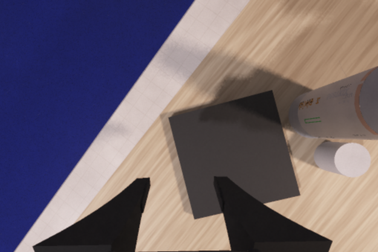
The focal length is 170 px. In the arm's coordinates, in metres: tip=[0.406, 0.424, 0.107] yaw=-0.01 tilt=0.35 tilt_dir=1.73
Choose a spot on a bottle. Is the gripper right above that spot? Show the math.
Bottle: pixel (364, 105)
Spot straight below the gripper: (186, 162)
Offset right in the picture ~ 0.100 m
Offset up in the picture ~ 0.041 m
Picture right, in the arm's axes = (cos(yaw), sin(yaw)) = (cos(-0.01), sin(-0.01)) = (1.000, -0.010)
Picture up, in the arm's axes = (-sin(yaw), cos(yaw)) = (0.010, 1.000)
Move = offset right * picture right + offset up * picture up = 0.100 * (1.000, -0.010) + 0.041 * (0.010, 1.000) = (0.100, 0.040) m
New position = tip + move = (0.406, 0.424) + (0.100, 0.040) = (0.506, 0.464) m
Length of the move = sqrt(0.100**2 + 0.040**2) = 0.108 m
Lined up (within 0.02 m)? 0.108 >= 0.02, so no
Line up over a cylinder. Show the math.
Cylinder: pixel (342, 158)
Spot straight below the gripper: (186, 162)
Offset right in the picture ~ 0.129 m
Offset up in the picture ~ 0.004 m
Picture right, in the arm's axes = (cos(yaw), sin(yaw)) = (cos(-0.01), sin(-0.01)) = (1.000, -0.010)
Picture up, in the arm's axes = (-sin(yaw), cos(yaw)) = (0.010, 1.000)
Move = offset right * picture right + offset up * picture up = 0.129 * (1.000, -0.010) + 0.004 * (0.010, 1.000) = (0.129, 0.003) m
New position = tip + move = (0.406, 0.424) + (0.129, 0.003) = (0.535, 0.427) m
Length of the move = sqrt(0.129**2 + 0.003**2) = 0.129 m
Lined up before moving (within 0.02 m)? 0.129 >= 0.02, so no
